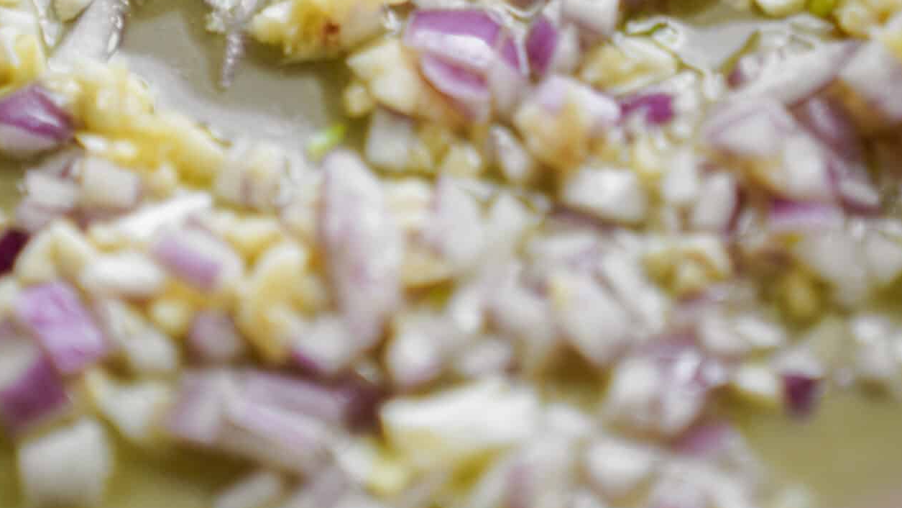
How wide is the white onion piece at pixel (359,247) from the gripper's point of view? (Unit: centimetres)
0.7 cm

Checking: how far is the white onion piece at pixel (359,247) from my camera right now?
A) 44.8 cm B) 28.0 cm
B

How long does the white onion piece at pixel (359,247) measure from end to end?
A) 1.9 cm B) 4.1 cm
A

